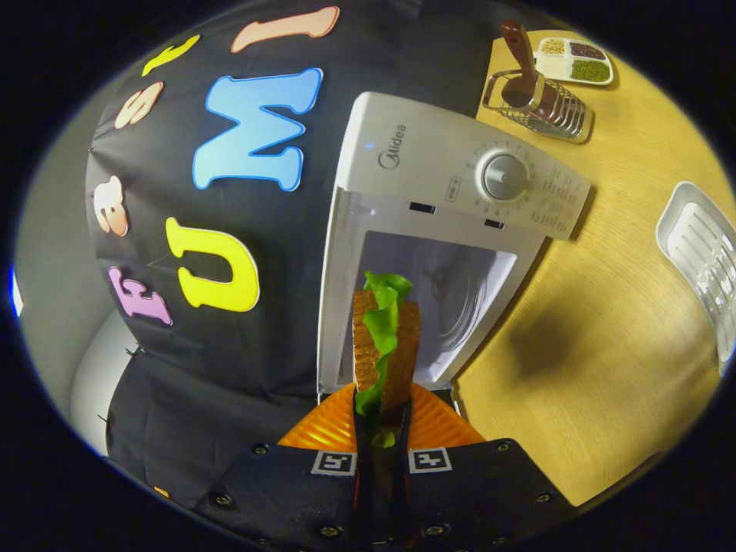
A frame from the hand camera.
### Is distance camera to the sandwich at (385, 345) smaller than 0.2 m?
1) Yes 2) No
1)

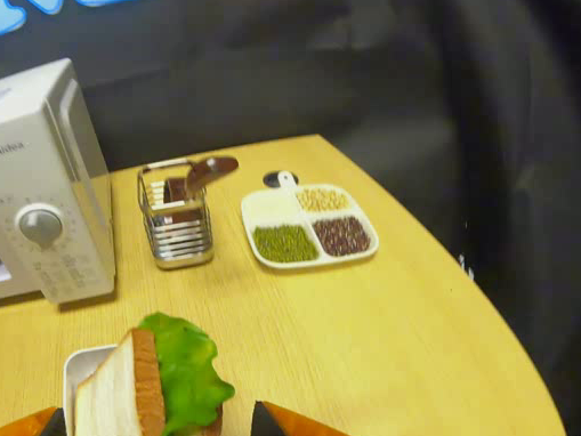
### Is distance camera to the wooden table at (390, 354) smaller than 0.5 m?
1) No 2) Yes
2)

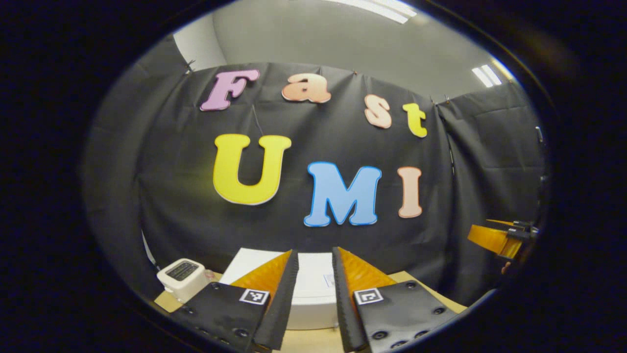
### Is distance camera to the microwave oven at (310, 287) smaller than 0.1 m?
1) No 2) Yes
1)

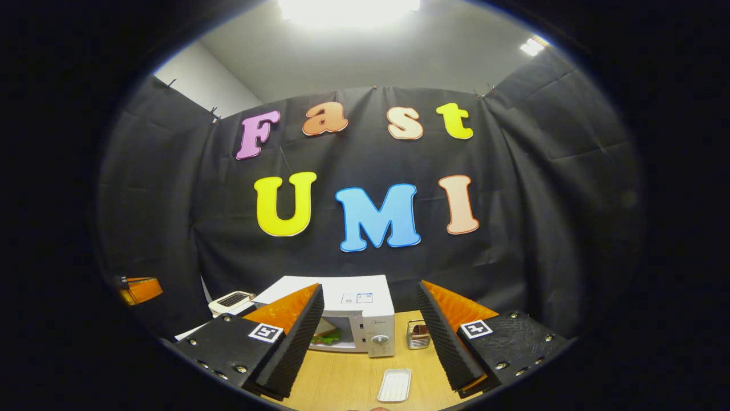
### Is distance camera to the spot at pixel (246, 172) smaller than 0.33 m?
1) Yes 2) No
2)

